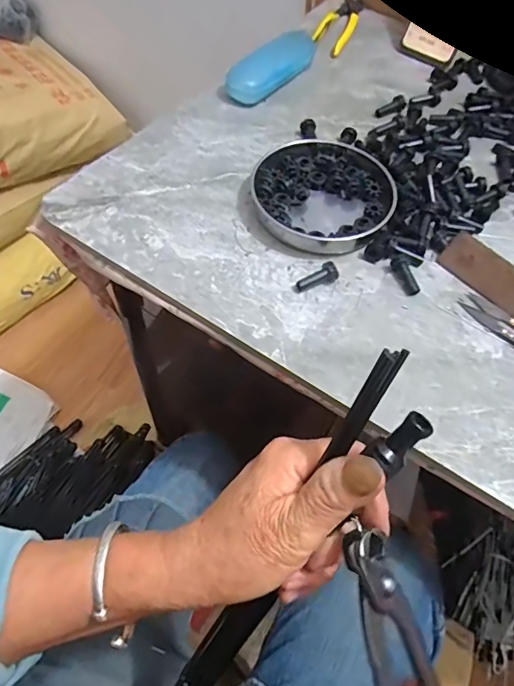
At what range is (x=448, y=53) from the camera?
0.651m

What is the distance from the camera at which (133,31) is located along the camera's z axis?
4.757 feet

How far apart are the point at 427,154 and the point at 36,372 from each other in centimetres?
109.1

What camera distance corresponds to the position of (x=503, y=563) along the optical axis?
989 mm

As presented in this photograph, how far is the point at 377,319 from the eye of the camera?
1.386 feet

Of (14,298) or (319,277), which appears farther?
(14,298)

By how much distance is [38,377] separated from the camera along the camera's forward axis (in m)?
1.250

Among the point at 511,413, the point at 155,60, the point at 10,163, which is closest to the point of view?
the point at 511,413

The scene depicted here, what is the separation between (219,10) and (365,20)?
1041mm

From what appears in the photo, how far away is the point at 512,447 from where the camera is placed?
366 millimetres

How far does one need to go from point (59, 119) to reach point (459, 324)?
106.4 cm

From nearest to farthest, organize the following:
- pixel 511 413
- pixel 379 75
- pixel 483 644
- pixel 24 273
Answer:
pixel 511 413
pixel 379 75
pixel 483 644
pixel 24 273

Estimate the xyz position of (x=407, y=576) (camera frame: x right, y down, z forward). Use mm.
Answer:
(143, 220, 453)

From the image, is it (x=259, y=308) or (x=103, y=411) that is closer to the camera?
(x=259, y=308)

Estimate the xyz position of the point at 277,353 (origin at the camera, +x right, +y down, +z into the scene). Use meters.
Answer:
(0.017, 0.008, 0.396)

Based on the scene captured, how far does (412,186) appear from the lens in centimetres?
50.1

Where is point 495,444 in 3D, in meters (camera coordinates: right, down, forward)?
(0.183, 0.078, 0.366)

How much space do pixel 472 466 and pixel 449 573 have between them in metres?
0.843

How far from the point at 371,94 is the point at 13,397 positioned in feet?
3.418

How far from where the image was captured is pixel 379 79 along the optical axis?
638 mm

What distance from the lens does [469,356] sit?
0.407m

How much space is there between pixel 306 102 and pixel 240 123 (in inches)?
3.73

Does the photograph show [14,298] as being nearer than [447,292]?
No
